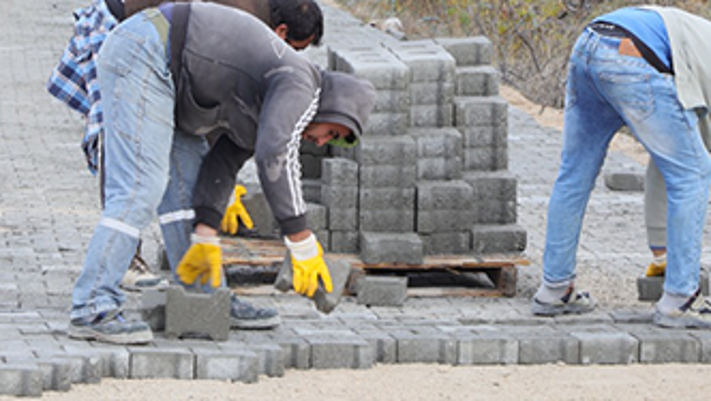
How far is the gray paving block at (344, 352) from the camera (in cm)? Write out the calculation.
Opposite edges: (310, 350), (374, 350)
Actual size ≈ 24.4 cm
Size in pixels = 374 - 310 = 64 px
Focal length ≈ 3510 px
Depth = focal length × actual size / size in pixels = 3510 × 24.4 / 64 = 1338.2 cm
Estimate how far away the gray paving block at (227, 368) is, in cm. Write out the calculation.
Opposite edges: (195, 365), (259, 367)
Actual size ≈ 23.5 cm
Size in pixels = √((259 - 195)² + (367 - 365)²) = 64 px
Depth = focal length × actual size / size in pixels = 3510 × 23.5 / 64 = 1288.8 cm
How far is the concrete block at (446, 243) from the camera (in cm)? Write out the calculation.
Opposite edges: (423, 246), (470, 241)
Actual size ≈ 21.1 cm
Size in pixels = √((470 - 423)² + (246 - 241)²) = 47 px
Depth = focal length × actual size / size in pixels = 3510 × 21.1 / 47 = 1575.8 cm
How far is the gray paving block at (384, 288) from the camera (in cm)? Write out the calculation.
Opposite edges: (355, 289), (407, 289)
Actual size ≈ 22.3 cm
Size in pixels = 407 - 355 = 52 px
Depth = focal length × actual size / size in pixels = 3510 × 22.3 / 52 = 1505.2 cm
